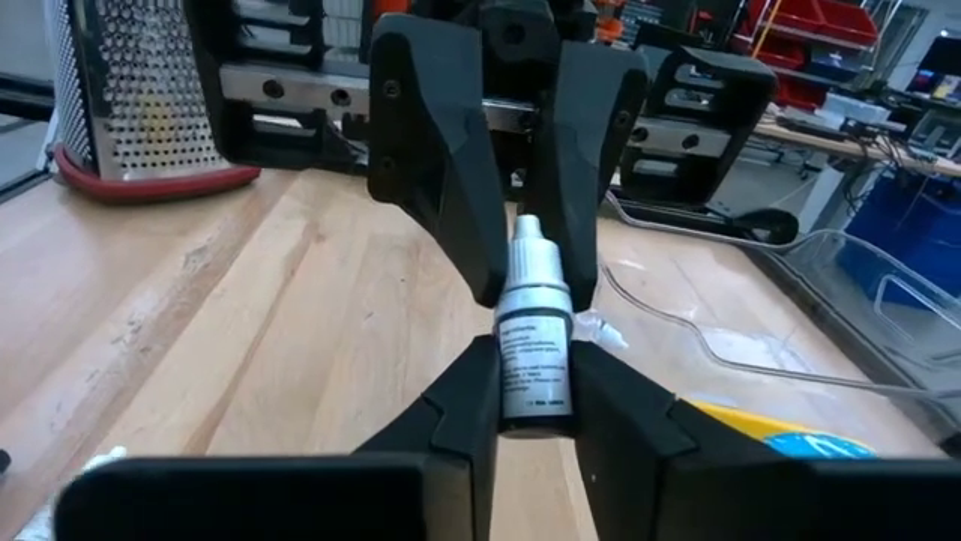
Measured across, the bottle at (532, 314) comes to 0.015 m.
